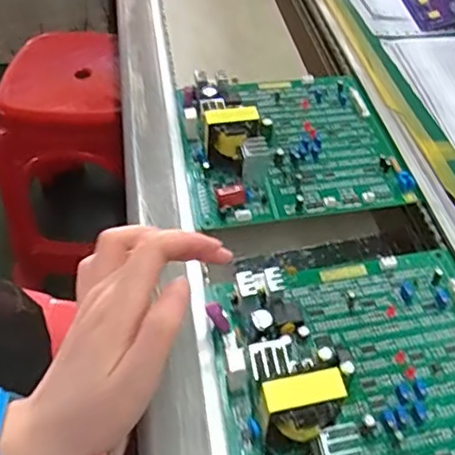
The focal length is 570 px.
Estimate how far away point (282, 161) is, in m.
0.47
